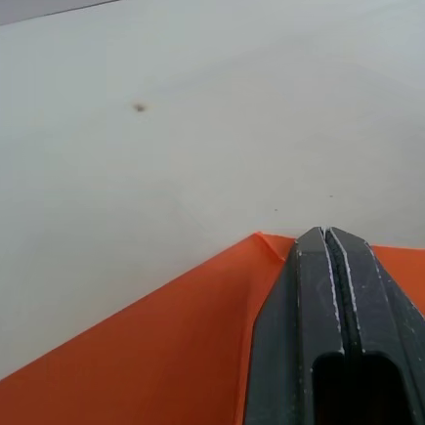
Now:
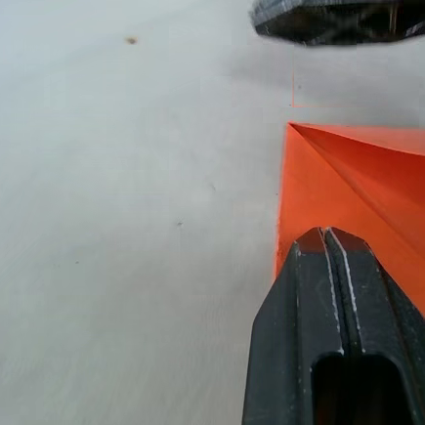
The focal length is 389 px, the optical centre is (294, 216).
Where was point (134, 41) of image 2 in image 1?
[142, 108]
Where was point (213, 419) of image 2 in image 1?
out of view
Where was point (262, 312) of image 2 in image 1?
on the gripper
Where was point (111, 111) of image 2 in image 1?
[105, 193]
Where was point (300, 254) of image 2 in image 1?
on the gripper
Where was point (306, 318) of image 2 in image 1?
on the gripper
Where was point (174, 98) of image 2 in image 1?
[179, 180]
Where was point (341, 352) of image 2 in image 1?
on the gripper
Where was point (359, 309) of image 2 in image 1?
on the gripper
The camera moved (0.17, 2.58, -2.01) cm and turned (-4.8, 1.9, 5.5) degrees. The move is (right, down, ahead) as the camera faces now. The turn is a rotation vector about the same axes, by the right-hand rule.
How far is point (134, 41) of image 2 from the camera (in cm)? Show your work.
In image 1: (142, 108)
Lens distortion: small
Without the rotation = (142, 108) rotated by (4.8, -1.9, -5.5) degrees = (111, 87)
Parallax in y = 87 − 41 = 46 px
Pixels from centre = 87 − 216 = -129 px
Depth = (focal length × move down − pixels from centre × move ahead) ÷ parallax = (389 × 2.58 − (-129) × (-2.01)) ÷ 46 = (1003.62 − 259.29) ÷ 46 = 744.33 ÷ 46 = 16.2 cm
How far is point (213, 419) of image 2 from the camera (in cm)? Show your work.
In image 1: out of view, so can't triangulate
Estimated depth ≈ 8.5 cm
